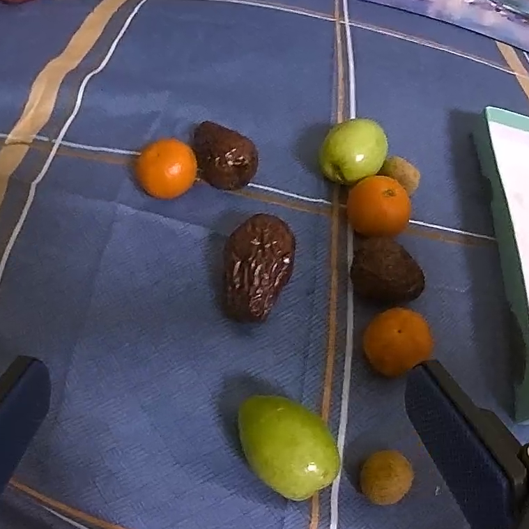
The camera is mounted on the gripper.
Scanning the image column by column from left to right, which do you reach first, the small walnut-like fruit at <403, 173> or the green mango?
the green mango
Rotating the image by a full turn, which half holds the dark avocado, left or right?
right
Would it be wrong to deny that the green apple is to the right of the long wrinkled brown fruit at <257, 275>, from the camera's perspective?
yes
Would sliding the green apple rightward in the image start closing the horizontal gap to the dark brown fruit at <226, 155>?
no
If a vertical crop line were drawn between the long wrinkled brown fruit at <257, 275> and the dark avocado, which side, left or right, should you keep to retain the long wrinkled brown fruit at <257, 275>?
left
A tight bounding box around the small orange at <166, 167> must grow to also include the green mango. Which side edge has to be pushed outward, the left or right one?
right
